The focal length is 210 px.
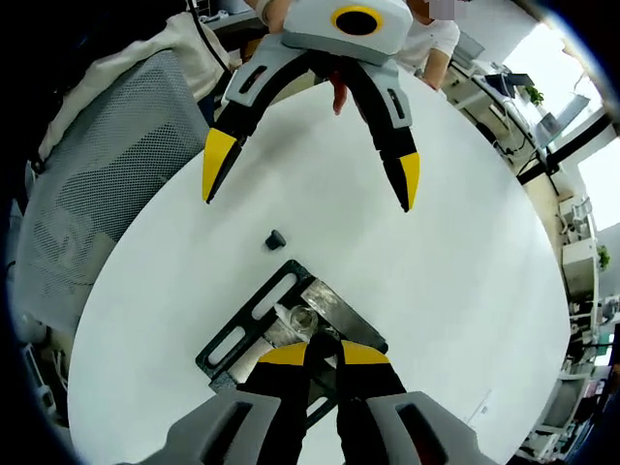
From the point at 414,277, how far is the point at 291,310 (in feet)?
0.472

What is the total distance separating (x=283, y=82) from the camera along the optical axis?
11.7 centimetres

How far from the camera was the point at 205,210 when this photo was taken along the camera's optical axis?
198 mm

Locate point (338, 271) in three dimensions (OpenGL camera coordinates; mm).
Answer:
(19, -25, -203)

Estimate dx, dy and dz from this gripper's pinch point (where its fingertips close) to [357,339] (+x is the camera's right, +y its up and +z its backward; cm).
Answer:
(2.6, -1.2, -2.3)

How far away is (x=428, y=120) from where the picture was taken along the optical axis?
287 mm

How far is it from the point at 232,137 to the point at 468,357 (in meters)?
0.361

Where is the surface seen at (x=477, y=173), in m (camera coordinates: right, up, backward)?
(0.287, 0.132, -0.276)

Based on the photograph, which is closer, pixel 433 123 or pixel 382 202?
pixel 382 202

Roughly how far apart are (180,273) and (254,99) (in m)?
0.179

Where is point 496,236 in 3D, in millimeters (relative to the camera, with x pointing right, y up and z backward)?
(298, 16, -251)

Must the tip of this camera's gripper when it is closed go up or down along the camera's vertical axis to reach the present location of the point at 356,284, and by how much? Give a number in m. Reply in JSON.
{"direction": "up", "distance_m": 0.023}

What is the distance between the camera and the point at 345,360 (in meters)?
0.086

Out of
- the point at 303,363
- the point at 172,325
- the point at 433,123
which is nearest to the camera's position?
the point at 303,363

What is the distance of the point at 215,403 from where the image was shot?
44mm

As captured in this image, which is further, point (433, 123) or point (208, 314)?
point (433, 123)

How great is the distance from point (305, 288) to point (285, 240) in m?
0.064

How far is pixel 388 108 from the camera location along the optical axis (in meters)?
0.121

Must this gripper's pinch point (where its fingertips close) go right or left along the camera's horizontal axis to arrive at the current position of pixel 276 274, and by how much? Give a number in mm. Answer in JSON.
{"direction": "left", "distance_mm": 44}

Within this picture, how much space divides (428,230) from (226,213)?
23.7 centimetres

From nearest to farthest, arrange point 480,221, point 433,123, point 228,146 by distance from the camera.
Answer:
1. point 228,146
2. point 480,221
3. point 433,123

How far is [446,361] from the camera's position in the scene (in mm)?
195

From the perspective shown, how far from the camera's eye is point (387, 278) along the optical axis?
8.20 inches

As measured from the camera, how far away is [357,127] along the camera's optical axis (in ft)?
0.825

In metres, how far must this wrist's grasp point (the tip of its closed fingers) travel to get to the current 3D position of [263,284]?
0.088

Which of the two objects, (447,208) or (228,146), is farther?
(447,208)

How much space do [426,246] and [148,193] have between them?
37.6cm
